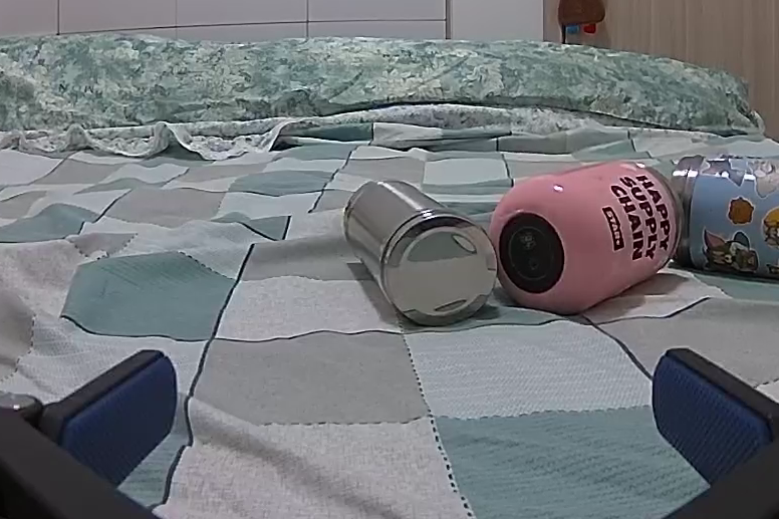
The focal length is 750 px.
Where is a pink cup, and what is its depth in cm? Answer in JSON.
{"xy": [578, 237], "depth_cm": 38.9}
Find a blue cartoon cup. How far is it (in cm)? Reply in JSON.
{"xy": [757, 219], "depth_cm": 43.9}
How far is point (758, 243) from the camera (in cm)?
43.9
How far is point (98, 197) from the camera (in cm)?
69.0
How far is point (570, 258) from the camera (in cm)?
38.9
